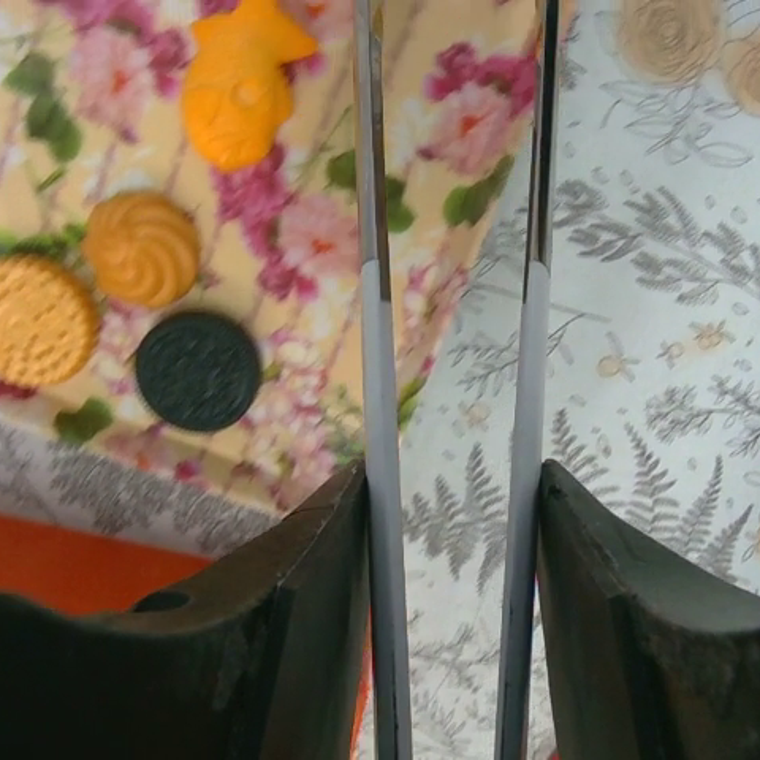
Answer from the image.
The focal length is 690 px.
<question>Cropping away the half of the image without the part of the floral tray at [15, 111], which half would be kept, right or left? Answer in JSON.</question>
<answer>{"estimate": "left"}</answer>
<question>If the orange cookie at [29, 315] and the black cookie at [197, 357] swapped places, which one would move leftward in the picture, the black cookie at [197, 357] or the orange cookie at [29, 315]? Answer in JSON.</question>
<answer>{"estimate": "the black cookie"}</answer>
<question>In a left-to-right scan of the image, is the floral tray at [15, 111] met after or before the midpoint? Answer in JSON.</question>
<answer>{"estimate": "before"}</answer>
